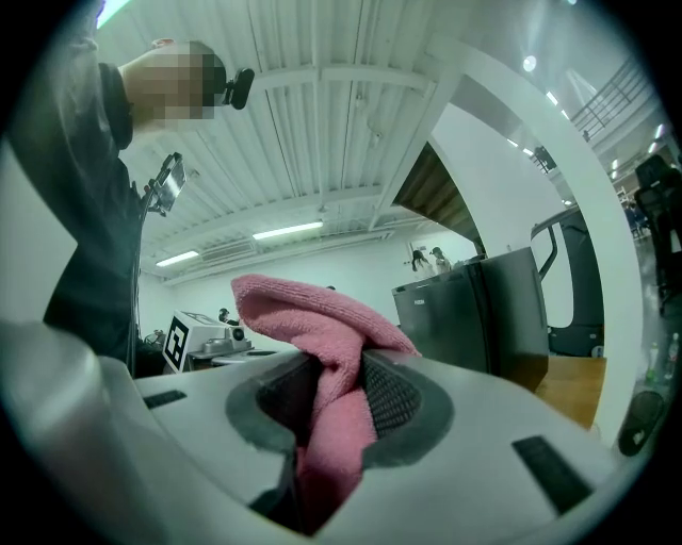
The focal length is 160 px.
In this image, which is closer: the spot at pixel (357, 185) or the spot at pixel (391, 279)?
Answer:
the spot at pixel (357, 185)
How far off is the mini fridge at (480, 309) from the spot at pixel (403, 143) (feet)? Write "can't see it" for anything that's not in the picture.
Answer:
6.8 feet
